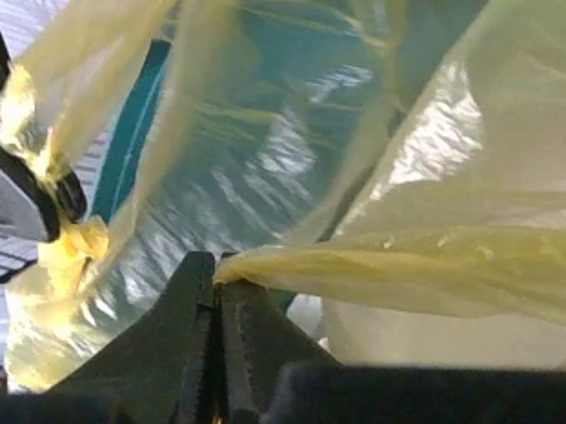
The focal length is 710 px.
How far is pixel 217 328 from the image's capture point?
0.335ft

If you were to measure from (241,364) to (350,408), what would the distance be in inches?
2.13

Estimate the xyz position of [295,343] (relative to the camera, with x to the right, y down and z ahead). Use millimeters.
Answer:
(1, 17, 94)

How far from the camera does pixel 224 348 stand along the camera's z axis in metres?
0.095

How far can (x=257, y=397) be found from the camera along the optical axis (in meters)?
0.076

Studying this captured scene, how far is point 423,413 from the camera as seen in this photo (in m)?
0.034

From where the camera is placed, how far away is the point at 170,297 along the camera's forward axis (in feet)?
0.362

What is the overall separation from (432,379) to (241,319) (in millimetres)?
69

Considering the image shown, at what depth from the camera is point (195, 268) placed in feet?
0.427

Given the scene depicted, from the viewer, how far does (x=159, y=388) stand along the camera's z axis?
78 millimetres

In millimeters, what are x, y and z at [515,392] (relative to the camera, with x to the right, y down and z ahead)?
(11, 9, 36)

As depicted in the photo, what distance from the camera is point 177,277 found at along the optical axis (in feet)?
0.410

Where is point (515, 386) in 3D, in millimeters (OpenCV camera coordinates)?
(11, 8, 35)

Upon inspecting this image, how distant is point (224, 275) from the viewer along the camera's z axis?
12.5 centimetres
